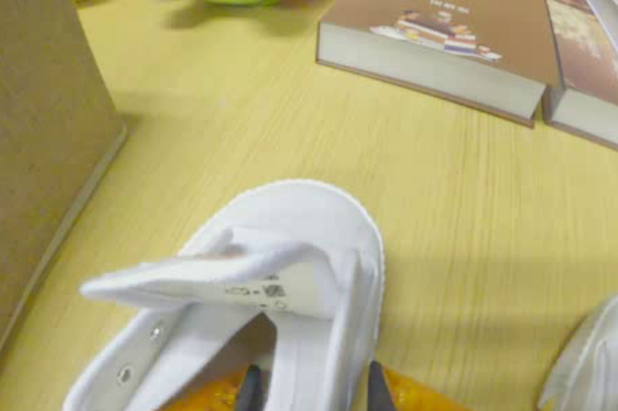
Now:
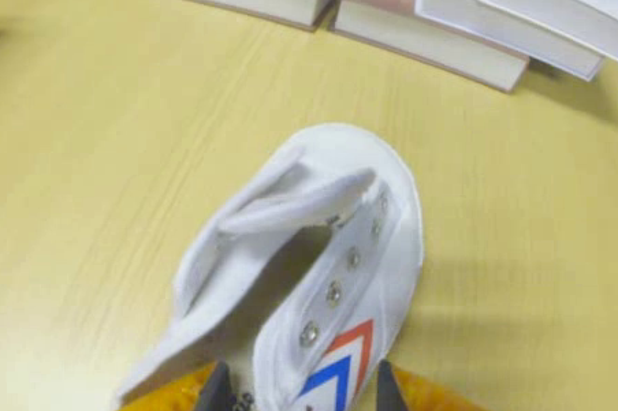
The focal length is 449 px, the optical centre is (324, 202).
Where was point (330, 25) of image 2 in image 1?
[547, 116]
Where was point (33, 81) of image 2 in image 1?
[208, 202]
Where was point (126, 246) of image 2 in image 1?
out of view
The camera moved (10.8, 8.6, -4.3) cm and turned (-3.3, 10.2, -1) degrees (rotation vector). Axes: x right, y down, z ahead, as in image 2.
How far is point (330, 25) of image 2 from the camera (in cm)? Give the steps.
In image 1: (547, 116)
Lens distortion: too large to triangulate
Depth by eye ≈ 36.0 cm
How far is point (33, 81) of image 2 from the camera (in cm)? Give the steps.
In image 1: (208, 202)
Lens distortion: too large to triangulate
Depth by eye ≈ 26.6 cm
